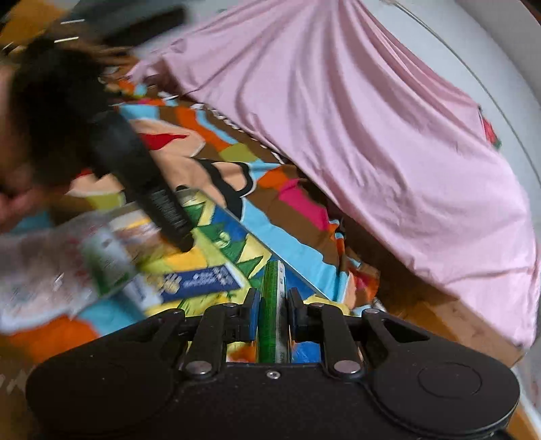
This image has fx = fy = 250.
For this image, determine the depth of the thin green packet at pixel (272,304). Somewhere near 12.6 centimetres.
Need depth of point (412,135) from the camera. The depth is 59.7 centimetres.
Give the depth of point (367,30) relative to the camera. The camera is 66.4 centimetres from point (367,30).
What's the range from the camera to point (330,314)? I'd estimate 9.1 centimetres.
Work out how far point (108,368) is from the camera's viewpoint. Somewhere near 4.7 centimetres.
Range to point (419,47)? 82.2 centimetres from the camera.
